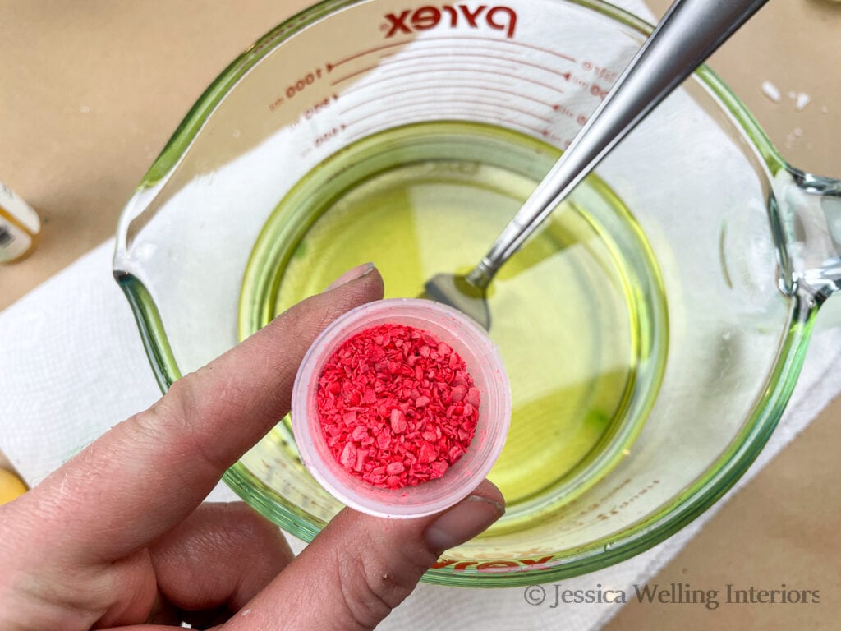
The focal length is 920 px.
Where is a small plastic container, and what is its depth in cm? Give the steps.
Pixel: (457, 472)
Opposite edges: (330, 494), (479, 327)
Span in the image = √((479 - 330)² + (494 - 327)²) = 224 px
True span ≈ 4.1 cm
Distance from the camera = focal length × true span / span in the image = 920 × 4.1 / 224 = 16.8 cm
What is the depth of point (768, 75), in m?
0.230
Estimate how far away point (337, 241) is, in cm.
22.4
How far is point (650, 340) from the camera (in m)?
0.219
